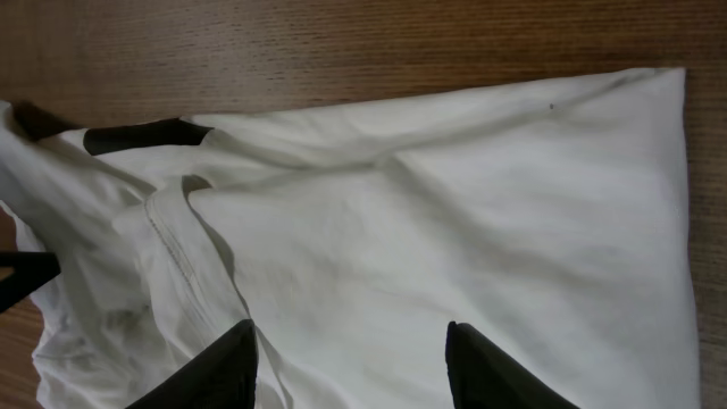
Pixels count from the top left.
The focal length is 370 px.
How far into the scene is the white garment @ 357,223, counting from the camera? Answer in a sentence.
It's 7.6 inches away.
